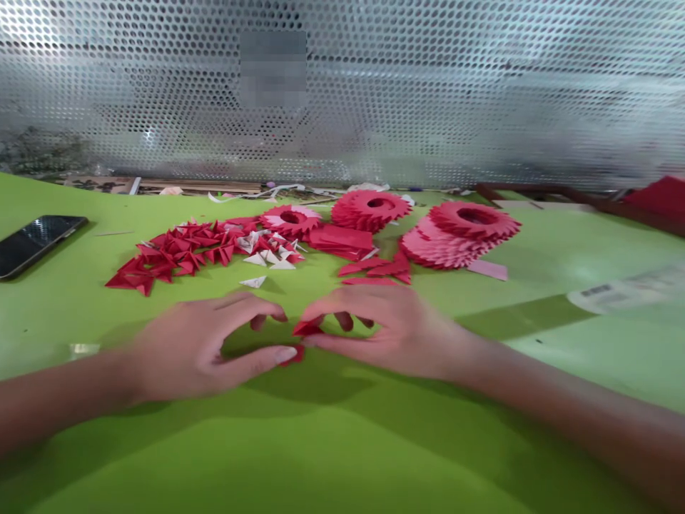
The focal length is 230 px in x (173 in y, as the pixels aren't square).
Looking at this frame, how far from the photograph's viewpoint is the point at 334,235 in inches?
14.38

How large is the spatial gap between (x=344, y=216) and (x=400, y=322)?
259mm

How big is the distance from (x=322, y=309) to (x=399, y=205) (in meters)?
0.285

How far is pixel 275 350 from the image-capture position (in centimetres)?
15.8

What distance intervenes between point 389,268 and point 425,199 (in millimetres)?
351

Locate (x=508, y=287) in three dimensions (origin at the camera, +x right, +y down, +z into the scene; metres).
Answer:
(0.210, 0.054, 0.401)

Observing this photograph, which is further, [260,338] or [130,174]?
[130,174]

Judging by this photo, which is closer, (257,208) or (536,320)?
(536,320)

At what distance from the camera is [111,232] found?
267 mm

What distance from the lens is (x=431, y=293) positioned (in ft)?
1.141

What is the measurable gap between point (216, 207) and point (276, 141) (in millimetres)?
453

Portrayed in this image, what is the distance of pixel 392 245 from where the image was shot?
0.412 m

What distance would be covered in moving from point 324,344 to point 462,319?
19.6 cm

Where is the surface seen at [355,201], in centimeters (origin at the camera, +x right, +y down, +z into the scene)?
(1.6, -11.6, 38.5)

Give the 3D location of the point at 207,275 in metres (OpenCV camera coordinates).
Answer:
(-0.169, 0.034, 0.257)

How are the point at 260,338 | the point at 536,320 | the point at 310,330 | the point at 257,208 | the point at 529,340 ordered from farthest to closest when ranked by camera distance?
the point at 257,208 → the point at 536,320 → the point at 529,340 → the point at 260,338 → the point at 310,330

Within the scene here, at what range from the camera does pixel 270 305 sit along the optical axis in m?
0.184

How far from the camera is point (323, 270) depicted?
1.068 ft

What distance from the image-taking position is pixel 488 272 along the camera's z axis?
41.2cm

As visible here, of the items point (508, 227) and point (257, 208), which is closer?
point (508, 227)

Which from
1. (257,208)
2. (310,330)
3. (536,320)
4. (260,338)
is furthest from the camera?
(257,208)

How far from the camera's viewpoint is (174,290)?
0.224 m

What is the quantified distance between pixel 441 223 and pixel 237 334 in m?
0.300
